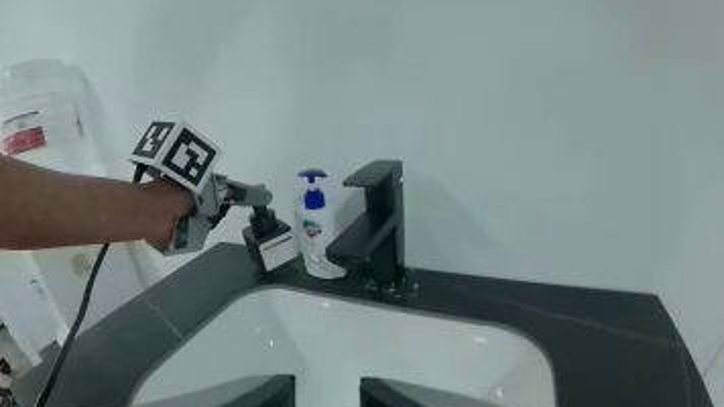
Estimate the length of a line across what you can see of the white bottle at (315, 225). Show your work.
Actual size: about 16.8 cm
Opposite edges: (305, 172), (326, 280)
Size in pixels = sqrt((326 - 305)^2 + (280 - 172)^2) = 110 px
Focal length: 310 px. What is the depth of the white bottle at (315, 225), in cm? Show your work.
Distance = focal length * actual size / size in pixels = 310 * 16.8 / 110 = 47.3 cm
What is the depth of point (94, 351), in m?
0.358
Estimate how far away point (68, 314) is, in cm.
69.5
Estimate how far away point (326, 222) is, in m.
0.433
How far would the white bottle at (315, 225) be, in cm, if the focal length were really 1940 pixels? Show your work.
Distance = focal length * actual size / size in pixels = 1940 * 16.8 / 110 = 296.3 cm
